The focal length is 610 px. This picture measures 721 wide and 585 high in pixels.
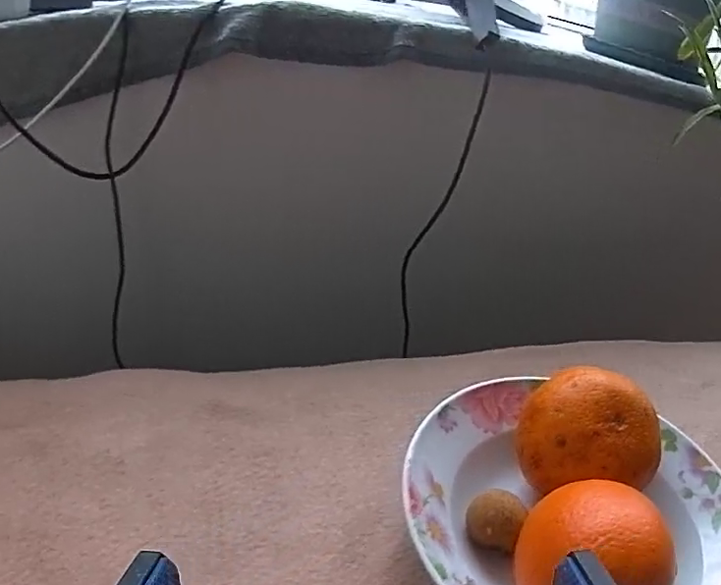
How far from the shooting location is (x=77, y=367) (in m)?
0.462

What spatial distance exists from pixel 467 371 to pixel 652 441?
14.1 centimetres

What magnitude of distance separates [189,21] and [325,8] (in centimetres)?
9.6

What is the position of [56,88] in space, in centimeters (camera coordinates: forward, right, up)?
(35.8, -20.3, 14.6)

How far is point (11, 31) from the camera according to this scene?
0.338 metres

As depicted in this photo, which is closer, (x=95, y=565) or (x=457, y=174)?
(x=95, y=565)

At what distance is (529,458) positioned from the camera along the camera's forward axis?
26.4 cm

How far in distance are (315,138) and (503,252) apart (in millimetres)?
201

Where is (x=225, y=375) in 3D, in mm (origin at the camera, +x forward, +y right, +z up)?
(342, -79, -47)

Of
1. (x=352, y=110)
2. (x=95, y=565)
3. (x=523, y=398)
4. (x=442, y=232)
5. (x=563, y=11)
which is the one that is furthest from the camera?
(x=563, y=11)

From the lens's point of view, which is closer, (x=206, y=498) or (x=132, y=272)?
(x=206, y=498)

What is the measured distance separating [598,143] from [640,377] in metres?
0.224

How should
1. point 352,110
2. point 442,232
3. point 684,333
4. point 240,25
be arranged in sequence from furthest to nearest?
point 684,333 → point 442,232 → point 352,110 → point 240,25

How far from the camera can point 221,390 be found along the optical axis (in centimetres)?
32.7

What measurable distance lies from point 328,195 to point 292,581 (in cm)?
29.9

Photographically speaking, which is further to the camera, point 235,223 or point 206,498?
point 235,223

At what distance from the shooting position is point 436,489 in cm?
25.5

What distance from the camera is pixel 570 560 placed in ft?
0.333

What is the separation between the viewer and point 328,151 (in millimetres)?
441

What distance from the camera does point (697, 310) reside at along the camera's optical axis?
65.4cm

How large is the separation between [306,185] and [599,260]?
30.4 cm

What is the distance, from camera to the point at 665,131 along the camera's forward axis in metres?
0.517

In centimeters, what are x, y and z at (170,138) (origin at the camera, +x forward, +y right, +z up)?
(40.2, -13.2, 11.1)
